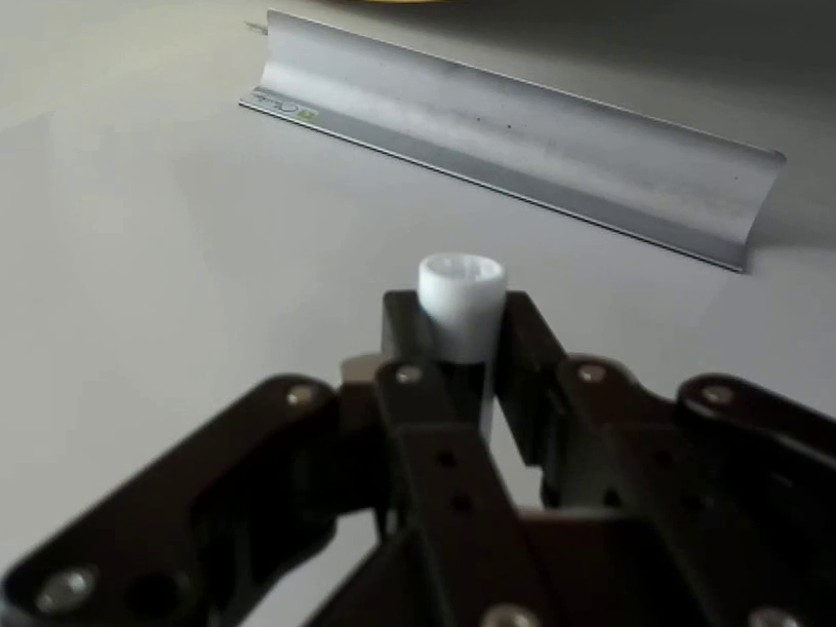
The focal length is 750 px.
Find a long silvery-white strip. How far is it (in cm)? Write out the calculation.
Position in the image: (517, 134)
Edge pixels: (265, 60), (758, 213)
Size in pixels = √((758 − 265)² + (213 − 60)²) = 516 px
Actual size ≈ 30.6 cm
Distance = focal length × actual size ÷ size in pixels = 750 × 30.6 ÷ 516 = 44.5 cm
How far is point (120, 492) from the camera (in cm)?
9.8
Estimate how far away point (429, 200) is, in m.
0.423
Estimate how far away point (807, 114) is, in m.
0.621
